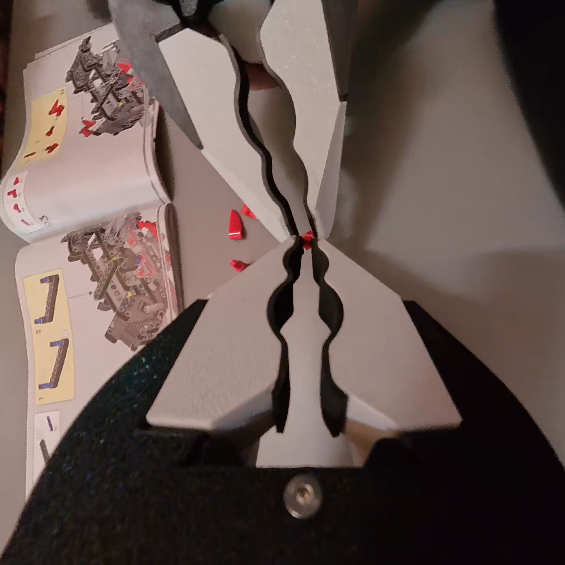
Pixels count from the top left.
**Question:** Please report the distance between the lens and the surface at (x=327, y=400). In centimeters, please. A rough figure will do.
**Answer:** Roughly 7 cm from the viewpoint.

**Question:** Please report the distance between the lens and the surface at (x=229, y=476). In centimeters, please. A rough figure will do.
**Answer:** Roughly 5 cm from the viewpoint.

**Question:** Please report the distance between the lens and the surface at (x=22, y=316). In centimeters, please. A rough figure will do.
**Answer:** Roughly 26 cm from the viewpoint.

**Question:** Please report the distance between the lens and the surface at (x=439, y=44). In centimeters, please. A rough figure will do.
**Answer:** Roughly 20 cm from the viewpoint.

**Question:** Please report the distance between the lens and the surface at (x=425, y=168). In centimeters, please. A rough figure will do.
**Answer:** Roughly 19 cm from the viewpoint.

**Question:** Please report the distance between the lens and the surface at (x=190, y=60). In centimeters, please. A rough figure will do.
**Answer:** Roughly 13 cm from the viewpoint.

